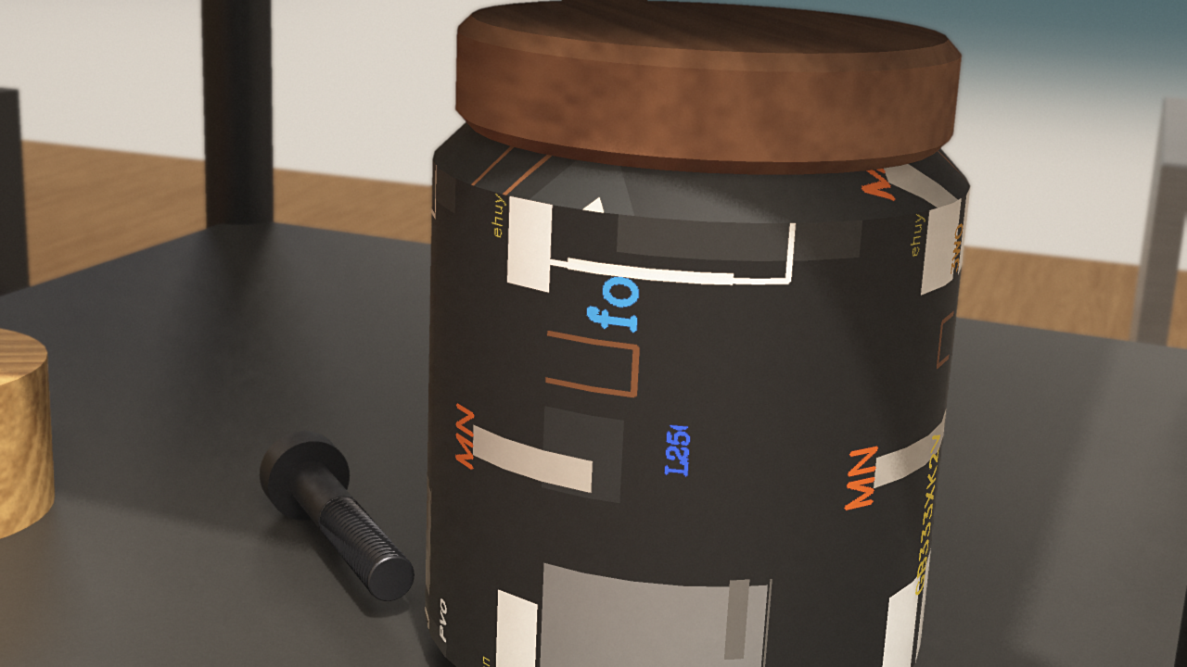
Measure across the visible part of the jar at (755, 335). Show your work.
True size ≈ 7.3 cm
Edge pixels: (429, 331), (953, 339)
Size in the image = √((953 - 429)² + (339 - 331)²) = 524 px
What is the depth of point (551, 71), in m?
0.205
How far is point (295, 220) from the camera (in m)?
4.818
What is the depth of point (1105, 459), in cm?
34.9
